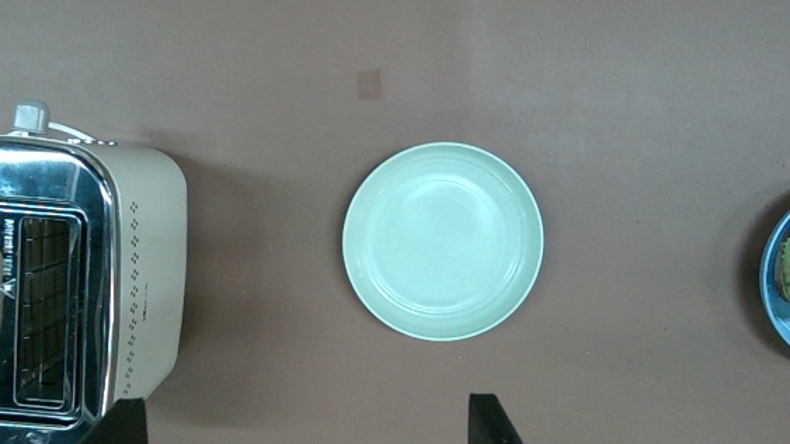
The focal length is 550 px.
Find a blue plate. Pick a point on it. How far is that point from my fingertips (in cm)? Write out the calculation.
Where the fingertips would meet: at (311, 408), depth ≈ 16.4 cm
Blue plate: at (442, 238), depth ≈ 55.4 cm
Ahead = object depth - fingertip depth = 55.4 - 16.4 = 39.0 cm
Right of the fingertips ≈ 10.9 cm
Down from the fingertips ≈ -2.6 cm
Distance = √(ahead² + right² + down²) = √(39.0² + 10.9² + (-2.6)²) = 40.6 cm
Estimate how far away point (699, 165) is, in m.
0.554
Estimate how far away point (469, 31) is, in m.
0.548
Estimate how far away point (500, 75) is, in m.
0.550
